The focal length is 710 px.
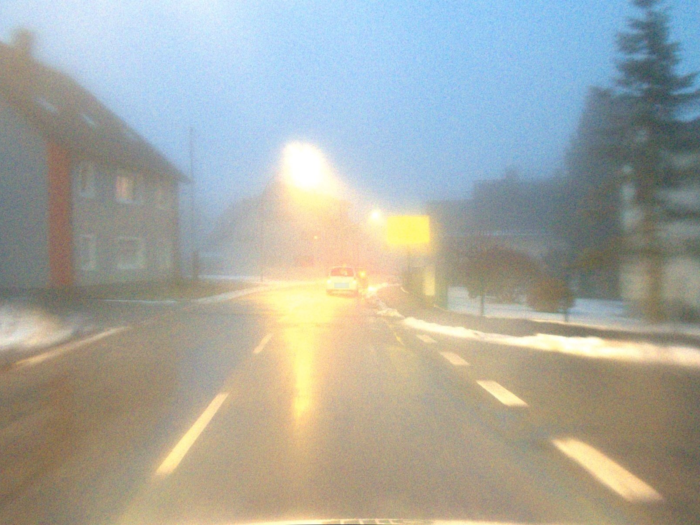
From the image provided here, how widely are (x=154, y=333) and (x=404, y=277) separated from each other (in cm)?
3384

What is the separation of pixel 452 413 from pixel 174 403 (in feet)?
9.58

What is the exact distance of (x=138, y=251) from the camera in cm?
3281

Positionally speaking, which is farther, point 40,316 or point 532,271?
point 532,271

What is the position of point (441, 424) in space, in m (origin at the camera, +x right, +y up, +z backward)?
(0.86, -1.45, -6.68)

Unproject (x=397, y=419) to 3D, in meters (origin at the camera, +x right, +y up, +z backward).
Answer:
(0.46, -1.44, -6.79)

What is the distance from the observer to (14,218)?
2601cm

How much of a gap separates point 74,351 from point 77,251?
16391 mm

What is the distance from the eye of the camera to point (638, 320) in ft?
54.4

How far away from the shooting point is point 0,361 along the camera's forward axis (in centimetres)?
1023

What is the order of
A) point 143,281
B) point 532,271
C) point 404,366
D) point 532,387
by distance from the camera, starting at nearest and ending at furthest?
point 532,387
point 532,271
point 143,281
point 404,366

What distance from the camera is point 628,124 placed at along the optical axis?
18528 millimetres

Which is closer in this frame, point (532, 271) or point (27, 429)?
point (27, 429)

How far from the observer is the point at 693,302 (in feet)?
75.1

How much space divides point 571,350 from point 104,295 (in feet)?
59.0

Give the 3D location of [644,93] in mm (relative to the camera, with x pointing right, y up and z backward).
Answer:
(7579, 4139, -18254)

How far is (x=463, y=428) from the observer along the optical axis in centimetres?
649

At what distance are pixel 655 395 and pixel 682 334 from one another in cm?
716

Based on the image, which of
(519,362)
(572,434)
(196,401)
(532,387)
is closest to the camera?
(572,434)

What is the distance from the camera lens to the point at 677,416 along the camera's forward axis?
701 centimetres

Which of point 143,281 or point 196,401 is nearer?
point 196,401

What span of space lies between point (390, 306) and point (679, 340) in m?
8.74

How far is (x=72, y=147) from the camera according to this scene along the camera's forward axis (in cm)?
2604
